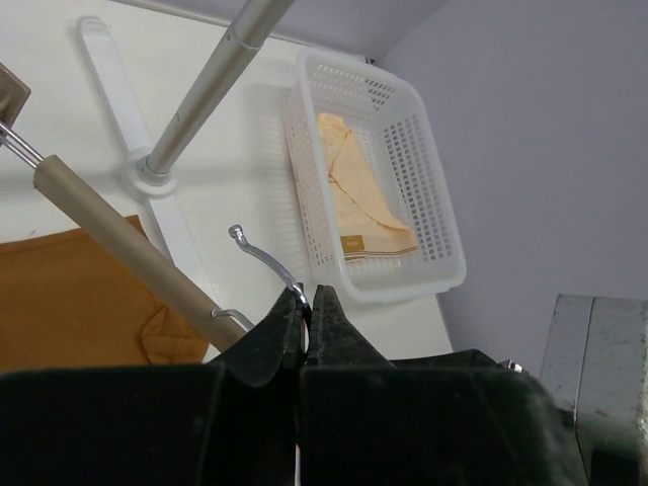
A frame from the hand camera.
In camera coordinates, point column 56, row 357 has a depth of 35.2 cm.
By my estimate, point column 290, row 179 is 58.1 cm from the camera.
Seen from the camera, point column 170, row 29 lies at a depth of 51.8 cm.
Between point column 135, row 203 and point column 291, row 258, the one more in the foreground is point column 135, row 203.
Point column 419, row 32 sits 73.6 cm from the camera.
